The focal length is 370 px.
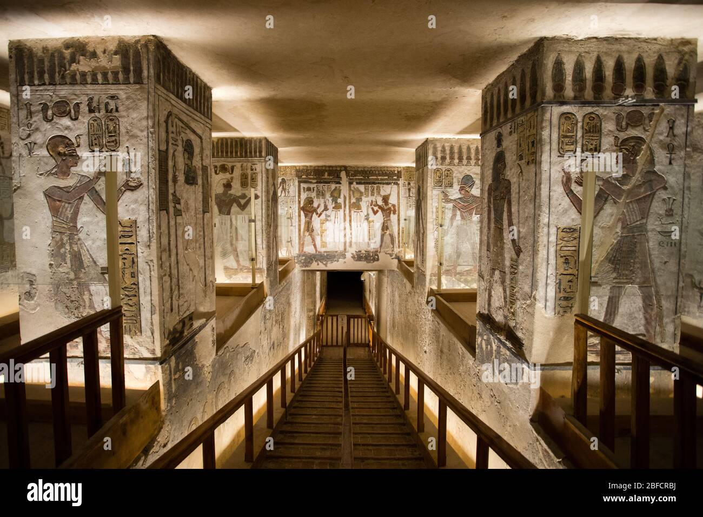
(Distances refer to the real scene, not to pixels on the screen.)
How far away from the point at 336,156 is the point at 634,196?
6630 millimetres

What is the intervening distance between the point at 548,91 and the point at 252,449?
3712 millimetres

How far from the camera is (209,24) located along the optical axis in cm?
259

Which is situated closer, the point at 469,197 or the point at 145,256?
the point at 145,256

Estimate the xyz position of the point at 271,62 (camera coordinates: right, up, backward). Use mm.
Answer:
(-711, 1747, -3277)

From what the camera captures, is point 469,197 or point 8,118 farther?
point 469,197

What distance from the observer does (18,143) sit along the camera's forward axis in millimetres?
2812

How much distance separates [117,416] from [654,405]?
384 centimetres

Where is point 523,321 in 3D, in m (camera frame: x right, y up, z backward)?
(1.43, -0.52, -3.06)

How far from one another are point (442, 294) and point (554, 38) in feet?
13.8

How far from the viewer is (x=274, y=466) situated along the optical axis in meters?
3.26

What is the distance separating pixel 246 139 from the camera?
21.8ft

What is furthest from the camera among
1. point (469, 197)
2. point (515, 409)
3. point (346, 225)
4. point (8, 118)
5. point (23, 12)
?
point (346, 225)

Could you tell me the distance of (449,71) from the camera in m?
3.49

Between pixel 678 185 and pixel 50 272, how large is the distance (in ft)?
16.1

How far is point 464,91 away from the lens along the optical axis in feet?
13.2

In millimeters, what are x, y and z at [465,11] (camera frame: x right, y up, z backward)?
(752, 1627, -2418)

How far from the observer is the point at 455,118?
514 centimetres

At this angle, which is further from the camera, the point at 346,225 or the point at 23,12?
the point at 346,225

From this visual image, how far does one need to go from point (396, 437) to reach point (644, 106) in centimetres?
371

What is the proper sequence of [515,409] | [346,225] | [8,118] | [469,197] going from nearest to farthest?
1. [515,409]
2. [8,118]
3. [469,197]
4. [346,225]

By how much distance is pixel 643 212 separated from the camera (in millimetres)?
2838

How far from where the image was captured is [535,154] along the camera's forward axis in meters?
2.84
